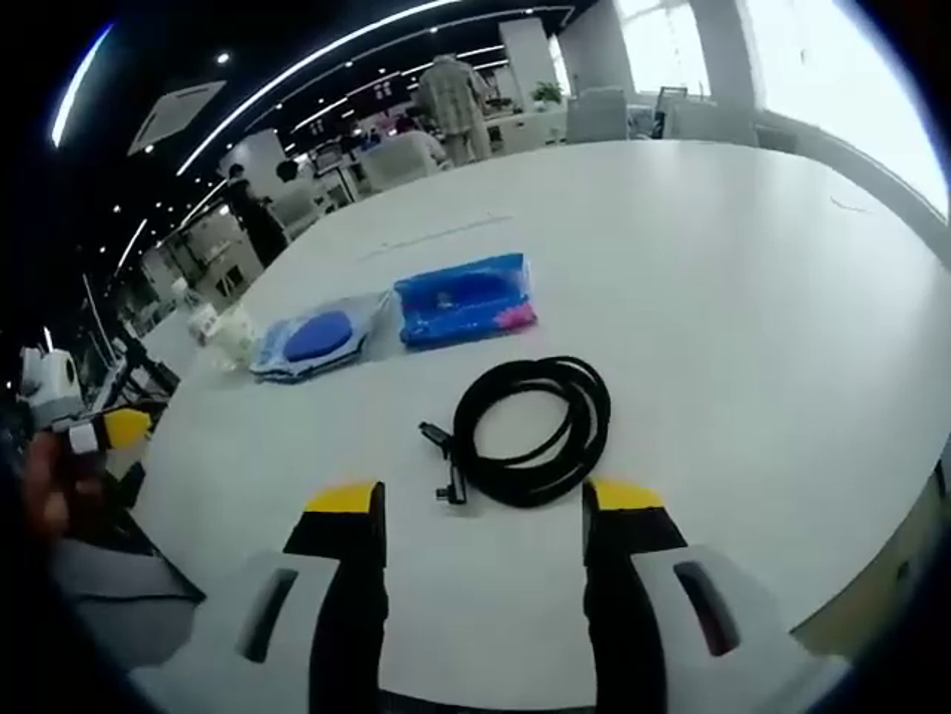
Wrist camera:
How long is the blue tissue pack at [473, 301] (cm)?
12.4 cm.
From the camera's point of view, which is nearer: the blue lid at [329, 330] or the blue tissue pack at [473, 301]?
The blue tissue pack.
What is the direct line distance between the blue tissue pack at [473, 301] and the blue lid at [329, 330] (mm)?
183 mm.
